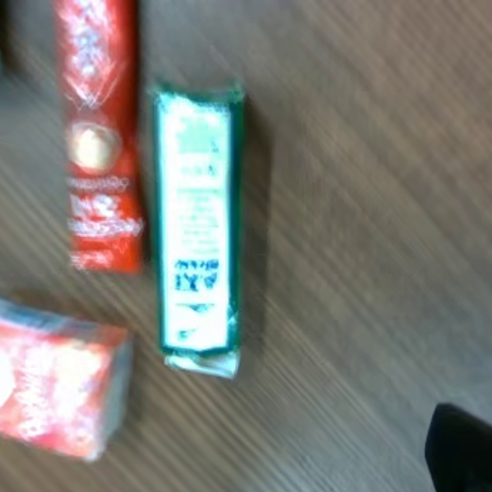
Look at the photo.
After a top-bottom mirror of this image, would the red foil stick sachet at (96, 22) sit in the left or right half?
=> Left
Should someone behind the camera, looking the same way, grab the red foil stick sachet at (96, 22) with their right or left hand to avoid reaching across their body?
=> Left
